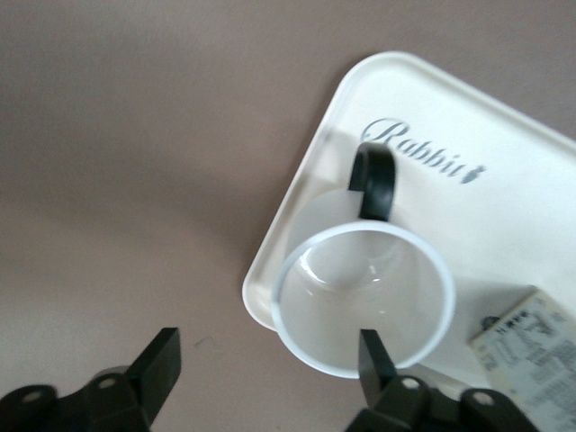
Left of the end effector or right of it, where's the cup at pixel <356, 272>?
Right, that's it.
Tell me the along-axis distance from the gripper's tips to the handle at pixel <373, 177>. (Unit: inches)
0.4 in along the approach axis.
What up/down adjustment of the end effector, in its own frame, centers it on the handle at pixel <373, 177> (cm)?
Go 8.2 cm up.
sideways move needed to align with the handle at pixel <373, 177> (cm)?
From here, 5.0 cm to the right.
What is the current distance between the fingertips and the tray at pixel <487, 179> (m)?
Looks like 0.187 m.
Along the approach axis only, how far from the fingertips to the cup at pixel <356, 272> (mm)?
Estimated 102 mm.
